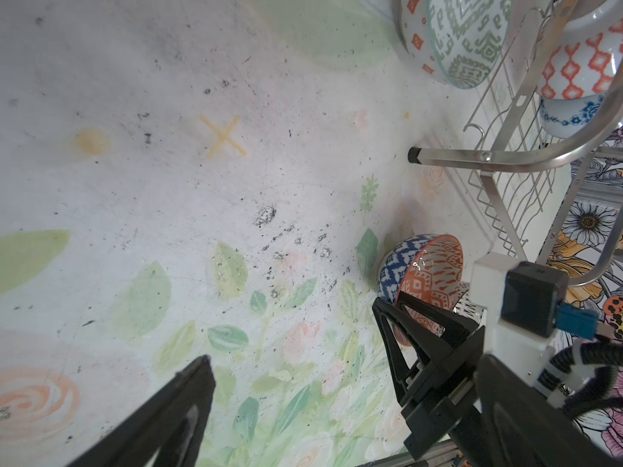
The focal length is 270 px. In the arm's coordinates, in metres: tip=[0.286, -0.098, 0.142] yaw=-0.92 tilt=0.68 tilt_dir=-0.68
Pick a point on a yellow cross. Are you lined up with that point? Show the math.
Yellow cross: pixel (224, 135)
Spot straight below the gripper: (228, 246)
Offset right in the image: about 0.006 m
Offset up in the image: about 0.072 m
Image right, in the arm's axes = (cos(yaw), sin(yaw)) = (cos(-0.92), sin(-0.92)) = (0.606, -0.796)
Image up, in the arm's axes = (-sin(yaw), cos(yaw)) = (0.796, 0.606)
Move = offset right * image right + offset up * image up = 0.006 * (0.606, -0.796) + 0.072 * (0.796, 0.606) = (0.061, 0.039) m
Target = tip + move = (0.286, -0.098) + (0.061, 0.039) = (0.347, -0.059) m
Length of the move = sqrt(0.061^2 + 0.039^2) = 0.072 m
Lined up (within 0.02 m)? 0.072 >= 0.02, so no
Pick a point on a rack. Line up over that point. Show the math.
Rack: pixel (528, 158)
Spot straight below the gripper: (228, 246)
Offset right in the image: about 0.194 m
Offset up in the image: about 0.055 m
Image right, in the arm's axes = (cos(yaw), sin(yaw)) = (cos(-0.92), sin(-0.92)) = (0.606, -0.796)
Image up, in the arm's axes = (-sin(yaw), cos(yaw)) = (0.796, 0.606)
Move = offset right * image right + offset up * image up = 0.194 * (0.606, -0.796) + 0.055 * (0.796, 0.606) = (0.161, -0.121) m
Target = tip + move = (0.286, -0.098) + (0.161, -0.121) = (0.447, -0.219) m
Length of the move = sqrt(0.161^2 + (-0.121)^2) = 0.201 m
Lined up before moving (within 0.02 m)? 0.201 >= 0.02, so no
